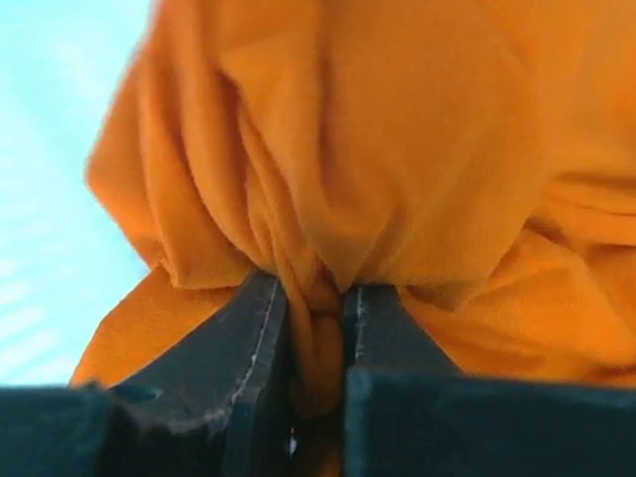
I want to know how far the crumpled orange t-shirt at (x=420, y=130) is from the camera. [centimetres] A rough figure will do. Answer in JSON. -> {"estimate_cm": 12}
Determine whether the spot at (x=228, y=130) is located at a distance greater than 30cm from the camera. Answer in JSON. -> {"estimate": false}
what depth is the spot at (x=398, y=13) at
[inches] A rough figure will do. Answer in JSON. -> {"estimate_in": 5}
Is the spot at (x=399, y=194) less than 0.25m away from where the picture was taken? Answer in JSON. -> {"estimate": true}
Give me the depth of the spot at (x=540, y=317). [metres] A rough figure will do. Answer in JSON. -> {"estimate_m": 0.13}
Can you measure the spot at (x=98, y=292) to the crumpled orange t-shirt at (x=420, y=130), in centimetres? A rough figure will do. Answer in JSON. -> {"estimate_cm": 20}
